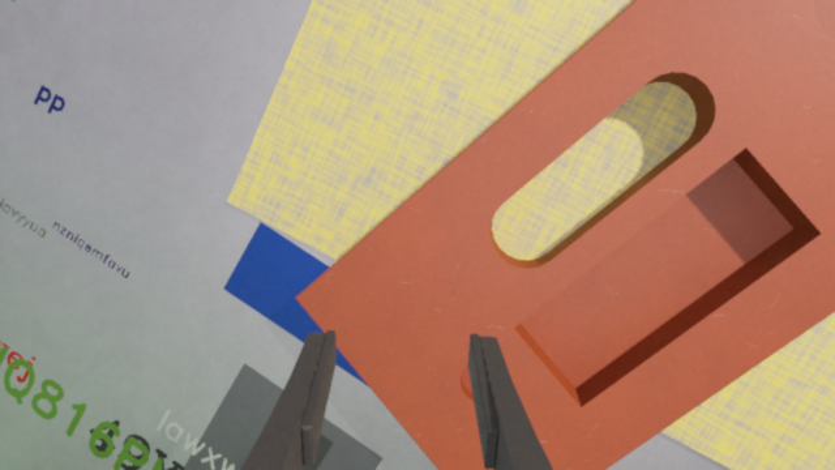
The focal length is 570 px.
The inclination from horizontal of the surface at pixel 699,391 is 0°.
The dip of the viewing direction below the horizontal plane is 79°.
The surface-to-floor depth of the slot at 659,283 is 1.7 cm.
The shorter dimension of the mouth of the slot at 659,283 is 3.3 cm.
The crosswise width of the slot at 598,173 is 2.3 cm.
